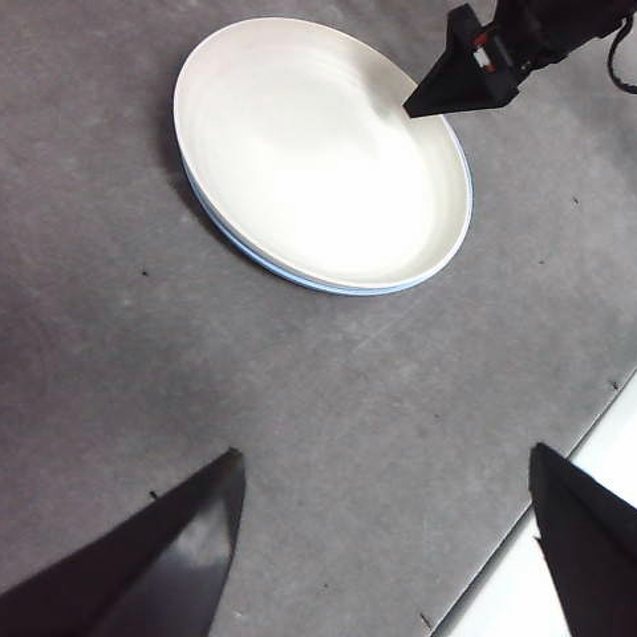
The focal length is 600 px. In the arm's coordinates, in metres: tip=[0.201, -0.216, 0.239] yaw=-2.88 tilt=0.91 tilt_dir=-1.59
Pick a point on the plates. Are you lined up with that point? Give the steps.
Plates: pixel (320, 151)
Going straight down, the gripper lands at: (244, 576)
Error right in the image ≈ 0.019 m
Error up in the image ≈ 0.270 m
Image right, in the arm's axes = (cos(yaw), sin(yaw)) = (cos(-2.88), sin(-2.88)) = (-0.966, -0.259)
Image up, in the arm's axes = (-sin(yaw), cos(yaw)) = (0.259, -0.966)
Move = error right · image right + error up · image up = 0.019 · (-0.966, -0.259) + 0.270 · (0.259, -0.966) = (0.052, -0.266) m
New position = tip + move = (0.201, -0.216) + (0.052, -0.266) = (0.253, -0.482) m
Length of the move = √(0.052² + (-0.266)²) = 0.271 m
Lined up (within 0.02 m)? 0.271 ≥ 0.02, so no
